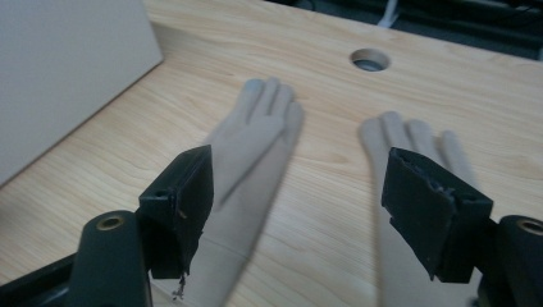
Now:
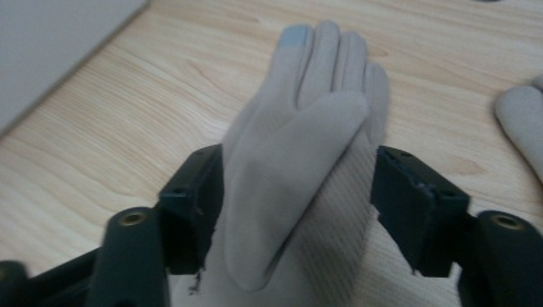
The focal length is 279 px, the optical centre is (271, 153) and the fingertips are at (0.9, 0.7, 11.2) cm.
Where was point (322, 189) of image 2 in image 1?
[255, 164]
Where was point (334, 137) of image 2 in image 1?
[264, 138]
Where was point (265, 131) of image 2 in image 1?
[228, 136]
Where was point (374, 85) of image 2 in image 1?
[293, 114]
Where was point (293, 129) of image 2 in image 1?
[242, 134]
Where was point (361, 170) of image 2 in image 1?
[278, 158]
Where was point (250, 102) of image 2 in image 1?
[221, 121]
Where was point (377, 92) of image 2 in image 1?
[294, 118]
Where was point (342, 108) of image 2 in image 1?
[270, 124]
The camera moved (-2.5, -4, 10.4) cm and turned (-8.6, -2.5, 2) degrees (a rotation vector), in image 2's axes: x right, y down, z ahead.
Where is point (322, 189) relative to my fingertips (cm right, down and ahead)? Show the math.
Same point in image 1: (255, 164)
Lens distortion: small
With the camera's turn undone = (255, 164) rotated by (8.6, 2.5, -2) degrees = (267, 122)
Parallax in y = 122 − 189 = -67 px
Pixels from centre = 122 − 153 = -31 px
Depth = (focal length × move down − pixels from centre × move ahead) ÷ parallax = (279 × (-4) − (-31) × 10.4) ÷ (-67) = (-1116 − (-322.4)) ÷ (-67) = -793.6 ÷ (-67) = 11.8 cm
Right of the camera = (x − centre x) × depth ÷ focal length = (322 − 271) × 11.8 ÷ 279 = 2.2 cm
Down from the camera = (y − centre y) × depth ÷ focal length = (189 − 153) × 11.8 ÷ 279 = 1.5 cm
From the fingertips = (right, down, depth) − fingertips = (2.2, 1.5, 11.8) − (0.9, 0.7, 11.2) = (1.3, 0.8, 0.6) cm
Between the fingers? maybe
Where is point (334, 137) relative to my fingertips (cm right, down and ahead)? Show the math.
Same point in image 1: (264, 138)
Lens distortion: small
With the camera's turn undone = (264, 138) rotated by (8.6, 2.5, -2) degrees = (275, 95)
Parallax in x = 275 − 334 = -59 px
Pixels from centre = 275 − 271 = 4 px
Depth = (focal length × move right − pixels from centre × move ahead) ÷ parallax = (279 × (-2.5) − 4 × 10.4) ÷ (-59) = (-697.5 − 41.6) ÷ (-59) = -739.1 ÷ (-59) = 12.5 cm
Right of the camera = (x − centre x) × depth ÷ focal length = (334 − 271) × 12.5 ÷ 279 = 2.8 cm
Down from the camera = (y − centre y) × depth ÷ focal length = (137 − 153) × 12.5 ÷ 279 = -0.7 cm
From the fingertips = (right, down, depth) − fingertips = (2.8, -0.7, 12.5) − (0.9, 0.7, 11.2) = (1.9, -1.4, 1.3) cm
Between the fingers? no
